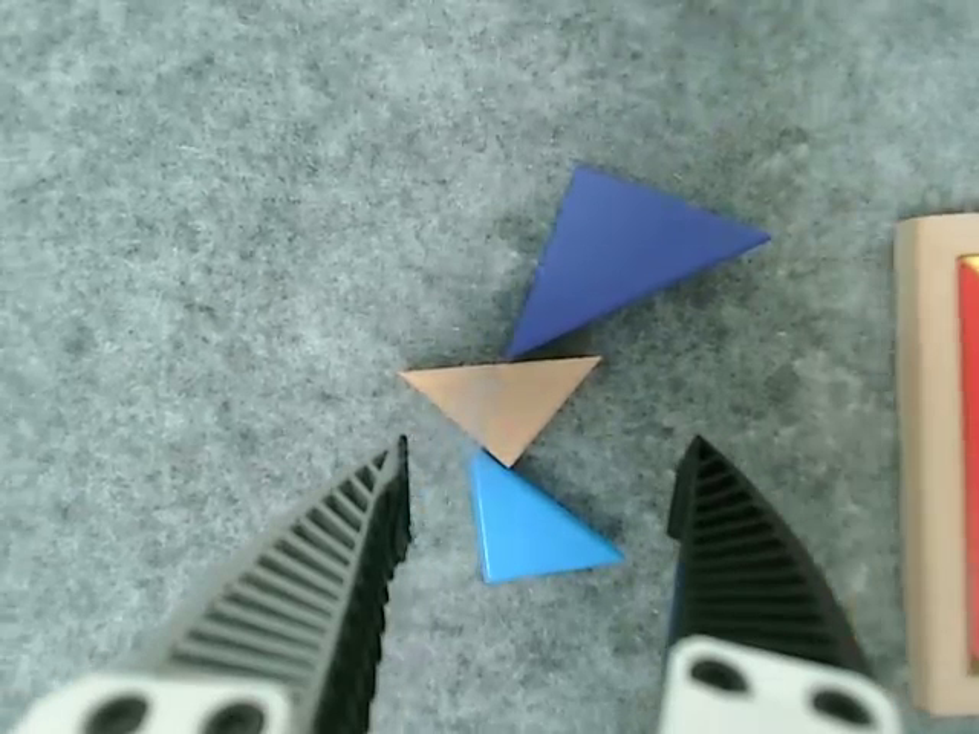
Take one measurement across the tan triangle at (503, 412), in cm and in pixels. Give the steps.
Actual span ≈ 2.4 cm
Endpoints: (500, 363), (507, 464)
Apparent span = √((507 − 500)² + (464 − 363)²) = 101 px
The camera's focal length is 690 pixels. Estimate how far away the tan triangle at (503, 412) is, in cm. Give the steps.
Depth = focal length × actual span ÷ apparent span = 690 × 2.4 ÷ 101 = 16.4 cm
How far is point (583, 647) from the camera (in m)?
0.170
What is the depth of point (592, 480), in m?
0.168
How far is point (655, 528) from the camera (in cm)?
16.8
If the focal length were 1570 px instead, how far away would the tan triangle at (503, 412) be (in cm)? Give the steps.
Depth = focal length × actual span ÷ apparent span = 1570 × 2.4 ÷ 101 = 37.3 cm
